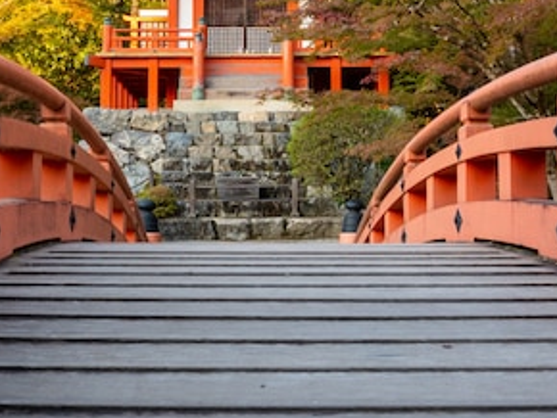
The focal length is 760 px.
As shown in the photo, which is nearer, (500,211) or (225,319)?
(225,319)

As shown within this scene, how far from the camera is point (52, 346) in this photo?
2.13 meters

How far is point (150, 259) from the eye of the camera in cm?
346

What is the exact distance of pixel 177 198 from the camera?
36.7 ft

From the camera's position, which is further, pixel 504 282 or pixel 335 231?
pixel 335 231

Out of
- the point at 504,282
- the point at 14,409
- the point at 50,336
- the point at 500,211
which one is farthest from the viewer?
the point at 500,211

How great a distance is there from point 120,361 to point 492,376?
942 mm

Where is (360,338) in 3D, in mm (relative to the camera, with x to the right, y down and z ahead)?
(231, 367, 2256)

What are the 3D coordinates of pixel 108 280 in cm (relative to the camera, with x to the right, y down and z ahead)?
(-65, 27, 289)

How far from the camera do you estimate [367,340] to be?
224 cm

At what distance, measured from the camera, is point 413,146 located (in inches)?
220

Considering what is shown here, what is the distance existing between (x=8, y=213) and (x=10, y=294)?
81 cm

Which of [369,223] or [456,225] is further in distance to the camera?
[369,223]

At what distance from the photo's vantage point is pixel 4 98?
504 inches

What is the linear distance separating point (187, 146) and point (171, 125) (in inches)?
22.0

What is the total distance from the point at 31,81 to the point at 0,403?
2.30 metres

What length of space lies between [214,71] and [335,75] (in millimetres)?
2411

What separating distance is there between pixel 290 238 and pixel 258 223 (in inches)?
19.8

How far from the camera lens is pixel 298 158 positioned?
11028mm

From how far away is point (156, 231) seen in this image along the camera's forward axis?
33.3 feet

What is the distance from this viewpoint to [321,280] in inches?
117

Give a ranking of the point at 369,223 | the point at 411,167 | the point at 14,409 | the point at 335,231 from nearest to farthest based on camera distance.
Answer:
1. the point at 14,409
2. the point at 411,167
3. the point at 369,223
4. the point at 335,231

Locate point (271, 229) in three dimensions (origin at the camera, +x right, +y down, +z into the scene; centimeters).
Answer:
(-10, 26, 1056)
